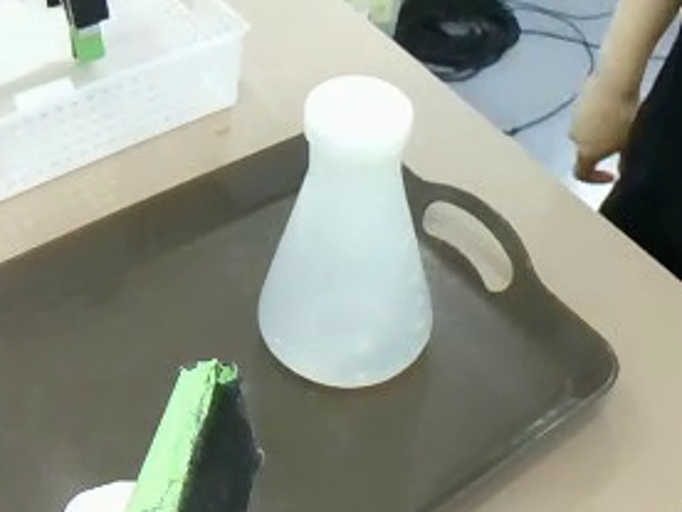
Question: How far does the camera sit from the surface at <260, 342>? Tell me briefly.
Answer: Close to 0.543 metres.

Question: How far does the camera sit from the surface at <453, 483>? Tell me briefly.
Answer: Close to 0.480 metres.

Question: How far does the camera sit from the surface at <18, 149>? Tell me briefly.
Answer: Close to 0.595 metres.

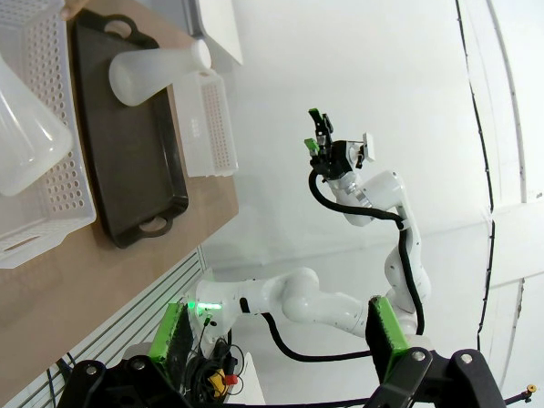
Question: How far does the camera sit from the surface at <138, 263>? Tell me briefly.
Answer: Close to 0.541 metres.

Question: How far does the camera sit from the surface at <110, 215>? Tell me briefly.
Answer: Close to 0.484 metres.

Question: How far does the camera sit from the surface at <253, 401>? Tell me briefly.
Answer: Close to 1.353 metres.

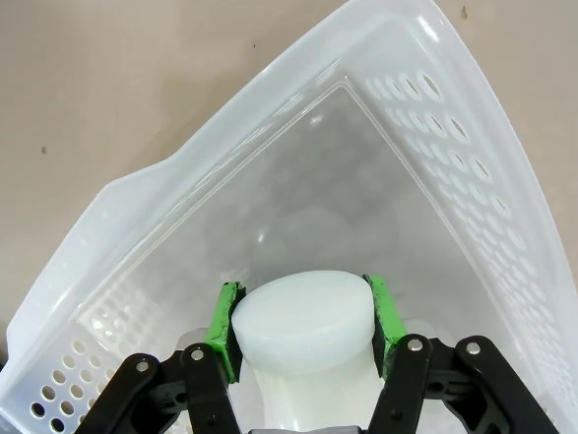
Question: How far does the camera sit from the surface at <387, 325>? Tell me briefly.
Answer: Close to 0.111 metres.

Question: How far does the camera sit from the surface at <32, 270>? Tell me briefly.
Answer: Close to 0.162 metres.

Question: How far does the camera sit from the surface at <120, 105>? Tell me briefly.
Answer: Close to 0.133 metres.

